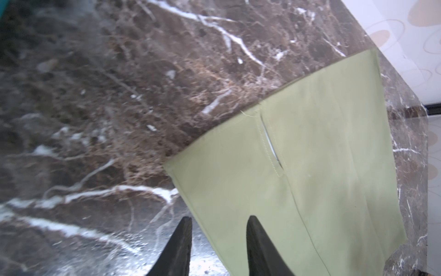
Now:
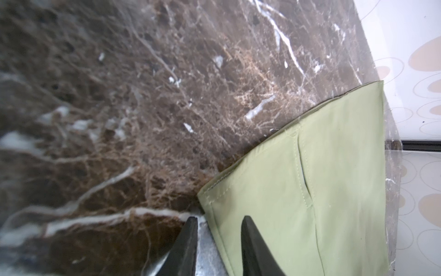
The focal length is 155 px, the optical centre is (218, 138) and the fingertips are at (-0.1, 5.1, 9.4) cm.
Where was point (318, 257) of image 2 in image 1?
[300, 221]
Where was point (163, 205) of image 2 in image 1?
[139, 183]
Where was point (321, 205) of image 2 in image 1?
[297, 175]
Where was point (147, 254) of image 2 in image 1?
[132, 216]
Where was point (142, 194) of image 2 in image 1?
[122, 176]
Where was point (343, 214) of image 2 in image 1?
[328, 183]
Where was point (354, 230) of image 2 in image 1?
[345, 197]
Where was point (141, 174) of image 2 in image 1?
[120, 163]
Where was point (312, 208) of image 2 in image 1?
[285, 177]
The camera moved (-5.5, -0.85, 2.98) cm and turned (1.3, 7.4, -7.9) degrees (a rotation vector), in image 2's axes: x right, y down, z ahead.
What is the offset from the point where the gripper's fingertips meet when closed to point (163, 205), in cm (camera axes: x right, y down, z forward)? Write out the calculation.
Match in image 1: (139, 183)
Lens distortion: small
With the camera's turn undone = (139, 183) rotated by (-1.3, -7.4, 7.9) degrees = (105, 177)
Shift in x = 105 - 163 = -58 px
Pixels from centre = 105 - 218 = -113 px
Depth = (focal length * move right - pixels from centre * move ahead) / shift = (155 * (-5.5) - (-113) * 2.98) / (-58) = (-852.5 - (-336.74)) / (-58) = -515.76 / (-58) = 8.9 cm
Right of the camera ~ -3.2 cm
Down from the camera ~ 3.6 cm
From the fingertips = (right, down, depth) - fingertips = (-3.2, 3.6, 8.9) - (-0.1, 5.1, 9.4) = (-3.1, -1.5, -0.5) cm
Between the fingers? maybe
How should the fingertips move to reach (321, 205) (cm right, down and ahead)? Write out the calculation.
Match in image 1: (297, 175)
Lens distortion: small
With the camera's turn undone = (297, 175) rotated by (-1.3, -7.4, 7.9) degrees = (268, 185)
Shift in x = 268 - 321 = -53 px
Pixels from centre = 268 - 218 = 50 px
Depth = (focal length * move right - pixels from centre * move ahead) / shift = (155 * (-5.5) - 50 * 2.98) / (-53) = (-852.5 - 149) / (-53) = -1001.5 / (-53) = 18.9 cm
Right of the camera ~ 12.6 cm
Down from the camera ~ 7.7 cm
From the fingertips = (right, down, depth) - fingertips = (12.6, 7.7, 18.9) - (-0.1, 5.1, 9.4) = (12.7, 2.6, 9.5) cm
Between the fingers? no
